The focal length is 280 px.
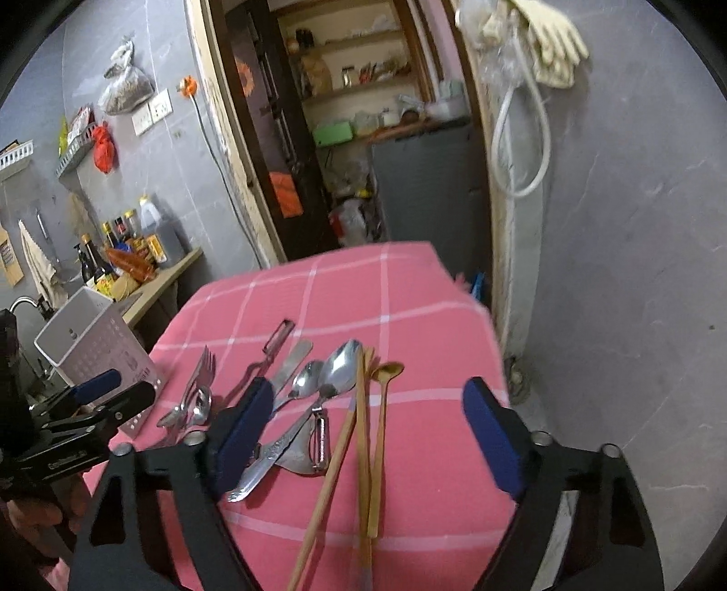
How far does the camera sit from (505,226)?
0.723 meters

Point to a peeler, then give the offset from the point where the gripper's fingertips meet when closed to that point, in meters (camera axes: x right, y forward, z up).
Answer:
[321,439], offset (-0.033, 0.058, -0.060)

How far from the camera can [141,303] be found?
56.1 cm

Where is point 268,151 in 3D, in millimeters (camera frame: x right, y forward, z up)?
(-538, 1318, 865)

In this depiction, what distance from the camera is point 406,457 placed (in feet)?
0.540

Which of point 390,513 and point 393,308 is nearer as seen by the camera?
point 390,513

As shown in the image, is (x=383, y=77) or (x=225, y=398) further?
(x=383, y=77)

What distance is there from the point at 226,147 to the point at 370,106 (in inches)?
56.46

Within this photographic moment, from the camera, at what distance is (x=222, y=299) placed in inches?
16.28

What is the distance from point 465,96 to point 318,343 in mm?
1238

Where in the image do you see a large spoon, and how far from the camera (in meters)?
(341,364), 0.227 meters

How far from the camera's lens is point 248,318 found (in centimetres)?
36.1

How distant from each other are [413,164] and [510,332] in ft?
2.422

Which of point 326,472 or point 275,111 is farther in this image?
point 275,111

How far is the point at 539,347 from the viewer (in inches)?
33.78

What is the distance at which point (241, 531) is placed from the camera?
0.139 meters

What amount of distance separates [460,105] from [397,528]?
1.329 meters

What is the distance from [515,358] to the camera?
3.421 feet

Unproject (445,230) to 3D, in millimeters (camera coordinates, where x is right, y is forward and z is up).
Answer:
(342, 1131, 326)

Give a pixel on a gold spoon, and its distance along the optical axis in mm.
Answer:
(380, 437), 178 mm

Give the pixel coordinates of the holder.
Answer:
(98, 350)
